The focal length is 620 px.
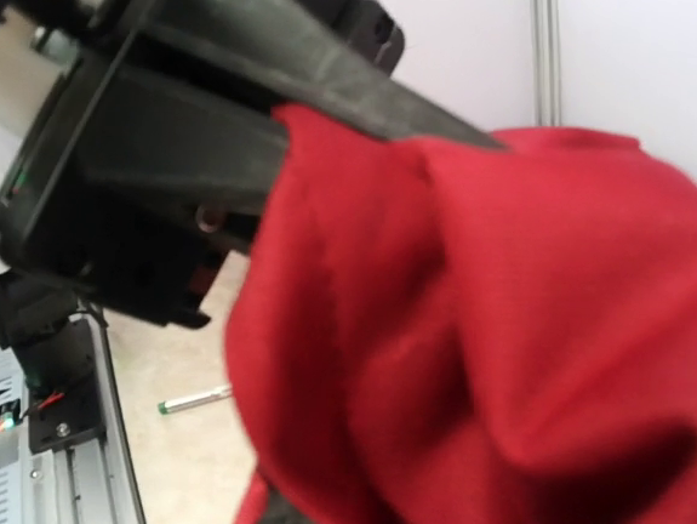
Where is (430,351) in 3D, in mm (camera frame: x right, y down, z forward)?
(9, 10, 69)

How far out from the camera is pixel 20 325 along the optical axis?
0.482 meters

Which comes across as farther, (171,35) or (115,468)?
(115,468)

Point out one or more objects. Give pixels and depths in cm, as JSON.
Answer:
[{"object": "green-tipped pen", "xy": [196, 398], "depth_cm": 52.6}]

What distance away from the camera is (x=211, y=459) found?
1.525 ft

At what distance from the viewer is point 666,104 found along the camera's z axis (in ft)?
2.467

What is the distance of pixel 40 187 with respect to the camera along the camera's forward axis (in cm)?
10.9

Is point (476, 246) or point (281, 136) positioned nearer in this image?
point (476, 246)

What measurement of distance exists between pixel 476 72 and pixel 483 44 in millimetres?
43

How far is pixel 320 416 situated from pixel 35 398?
57.0 cm

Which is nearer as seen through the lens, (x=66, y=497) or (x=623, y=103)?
(x=66, y=497)

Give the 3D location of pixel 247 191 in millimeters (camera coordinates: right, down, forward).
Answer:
(-15, -11, 94)

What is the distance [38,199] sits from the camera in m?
0.108

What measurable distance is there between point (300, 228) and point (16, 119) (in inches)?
3.39

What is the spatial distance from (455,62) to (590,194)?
2.852 feet

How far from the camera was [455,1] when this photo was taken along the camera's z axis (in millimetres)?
834

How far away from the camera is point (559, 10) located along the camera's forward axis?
0.872 m

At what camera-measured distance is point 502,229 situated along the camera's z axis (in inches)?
2.47
